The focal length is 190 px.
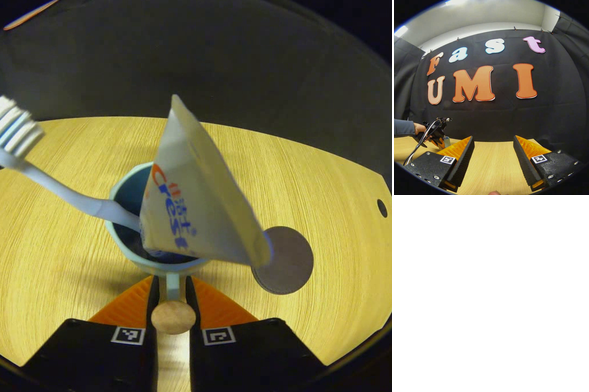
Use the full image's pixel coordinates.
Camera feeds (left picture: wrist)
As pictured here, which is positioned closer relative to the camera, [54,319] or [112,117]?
[54,319]

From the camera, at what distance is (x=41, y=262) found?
19.0cm

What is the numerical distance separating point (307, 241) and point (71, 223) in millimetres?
409

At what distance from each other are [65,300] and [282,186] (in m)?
0.432

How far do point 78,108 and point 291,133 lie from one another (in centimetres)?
51.1

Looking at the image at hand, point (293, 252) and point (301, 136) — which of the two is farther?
point (301, 136)

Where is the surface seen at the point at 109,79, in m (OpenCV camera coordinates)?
(-0.156, -0.262, 0.260)

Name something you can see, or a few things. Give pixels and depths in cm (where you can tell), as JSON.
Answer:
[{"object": "toothbrush", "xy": [0, 146]}, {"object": "toothpaste", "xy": [192, 202]}, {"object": "coaster", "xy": [289, 260], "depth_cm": 25.5}, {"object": "table", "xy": [30, 260], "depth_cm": 18.4}, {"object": "cup", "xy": [128, 188]}, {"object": "black wall", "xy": [145, 64], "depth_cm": 24.1}]

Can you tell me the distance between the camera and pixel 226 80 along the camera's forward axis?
0.280 meters

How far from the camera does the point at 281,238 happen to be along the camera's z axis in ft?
0.892

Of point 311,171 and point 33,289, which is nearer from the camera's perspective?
point 33,289

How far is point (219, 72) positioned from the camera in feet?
0.865

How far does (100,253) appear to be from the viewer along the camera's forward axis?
8.82 inches

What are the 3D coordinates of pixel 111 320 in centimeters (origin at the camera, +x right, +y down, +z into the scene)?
(-4.2, 7.6, 6.9)

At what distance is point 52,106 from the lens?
0.276 m

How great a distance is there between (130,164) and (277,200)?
0.281m

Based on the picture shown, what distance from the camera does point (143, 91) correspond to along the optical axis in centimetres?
30.6

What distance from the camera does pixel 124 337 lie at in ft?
0.179
